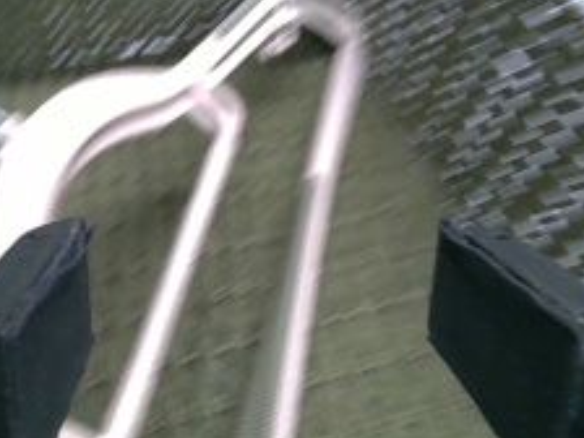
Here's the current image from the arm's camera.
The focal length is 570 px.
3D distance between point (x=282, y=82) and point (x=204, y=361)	17.5 cm
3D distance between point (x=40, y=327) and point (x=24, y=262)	1.3 cm
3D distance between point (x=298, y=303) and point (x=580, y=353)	18.5 cm
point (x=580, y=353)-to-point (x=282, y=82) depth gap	26.0 cm
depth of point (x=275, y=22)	29.1 cm
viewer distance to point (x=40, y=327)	7.1 cm
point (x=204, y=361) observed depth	23.2 cm
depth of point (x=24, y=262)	8.0 cm
